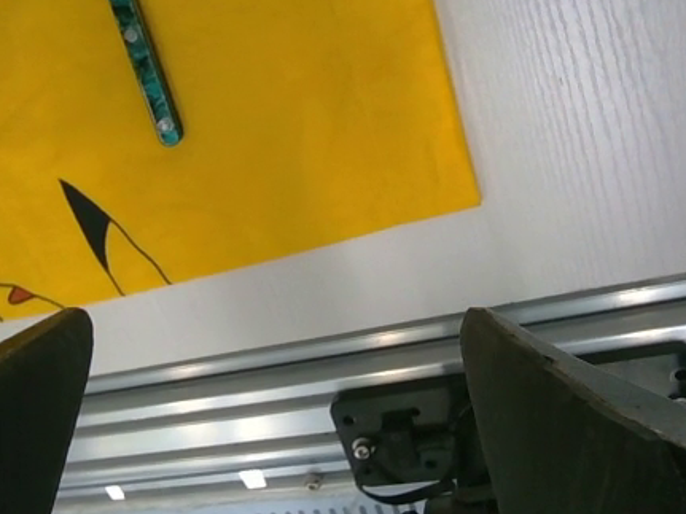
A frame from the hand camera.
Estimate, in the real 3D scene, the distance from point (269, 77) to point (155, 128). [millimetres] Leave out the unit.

65

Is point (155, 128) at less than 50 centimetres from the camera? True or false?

true

